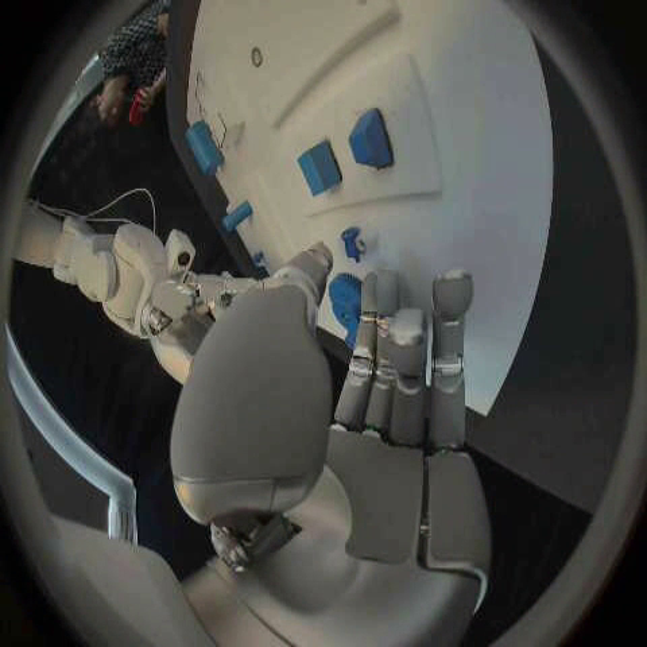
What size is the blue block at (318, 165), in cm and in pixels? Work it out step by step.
Real span ~ 2.0 cm
Edges: (312, 149), (328, 187)
Span in the image = sqrt((328 - 312)**2 + (187 - 149)**2) = 41 px
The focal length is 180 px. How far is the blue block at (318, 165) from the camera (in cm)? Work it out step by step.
Depth = focal length * real span / span in the image = 180 * 2.0 / 41 = 8.8 cm
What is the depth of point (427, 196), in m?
0.073
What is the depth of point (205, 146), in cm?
16.6
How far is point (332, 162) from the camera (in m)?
0.088
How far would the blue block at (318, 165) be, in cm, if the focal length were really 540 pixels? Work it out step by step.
Depth = focal length * real span / span in the image = 540 * 2.0 / 41 = 26.3 cm
